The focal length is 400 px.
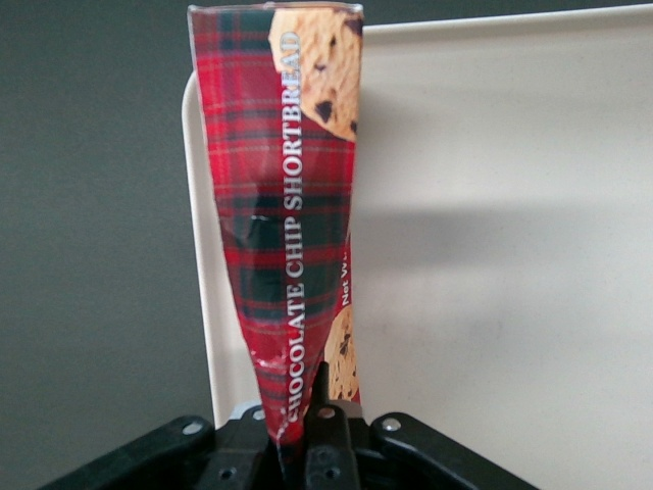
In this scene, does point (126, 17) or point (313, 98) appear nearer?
point (313, 98)

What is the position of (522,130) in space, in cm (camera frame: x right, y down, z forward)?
(9.2, -5.7, 18.7)

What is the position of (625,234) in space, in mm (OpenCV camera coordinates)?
(144, -8, 191)

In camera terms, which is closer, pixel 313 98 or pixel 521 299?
pixel 313 98

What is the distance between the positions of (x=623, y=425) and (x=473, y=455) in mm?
168

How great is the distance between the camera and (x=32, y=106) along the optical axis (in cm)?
20.3

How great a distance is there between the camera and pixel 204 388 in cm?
22.1

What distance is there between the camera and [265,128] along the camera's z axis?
0.281 feet

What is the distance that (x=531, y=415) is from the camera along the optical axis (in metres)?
0.21

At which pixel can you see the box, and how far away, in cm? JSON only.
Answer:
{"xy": [286, 214], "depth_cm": 8.9}

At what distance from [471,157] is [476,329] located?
87 millimetres

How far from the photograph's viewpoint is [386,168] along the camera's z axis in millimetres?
195

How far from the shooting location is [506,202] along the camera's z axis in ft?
0.63

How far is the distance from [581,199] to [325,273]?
157mm

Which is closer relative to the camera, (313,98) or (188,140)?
(313,98)

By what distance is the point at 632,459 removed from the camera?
0.21 metres

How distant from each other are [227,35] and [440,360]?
0.594 ft

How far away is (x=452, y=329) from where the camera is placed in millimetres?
204
